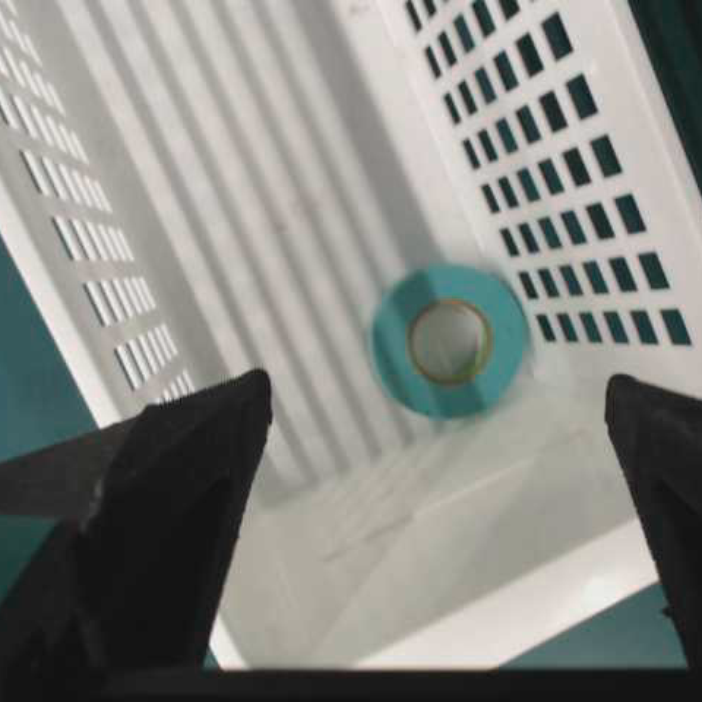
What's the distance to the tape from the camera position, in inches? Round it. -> 13 inches.
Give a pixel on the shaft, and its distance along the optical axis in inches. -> I don't see any shaft in this image.
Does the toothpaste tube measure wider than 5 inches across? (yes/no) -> I can't spot any toothpaste tube.
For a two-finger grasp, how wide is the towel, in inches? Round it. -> I don't see any towel in this image.
